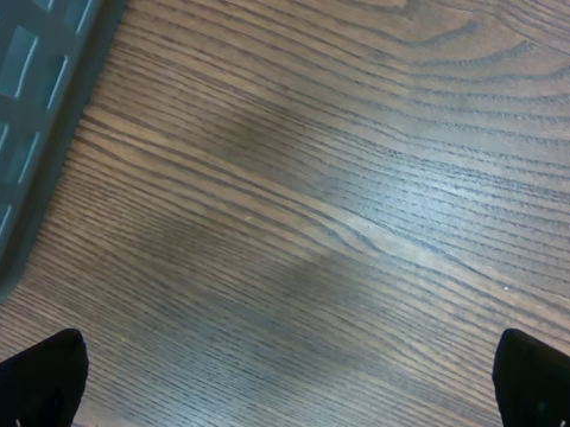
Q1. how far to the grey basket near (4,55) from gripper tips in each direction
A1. Left by 10.0 cm, up by 6.3 cm, forward by 7.7 cm

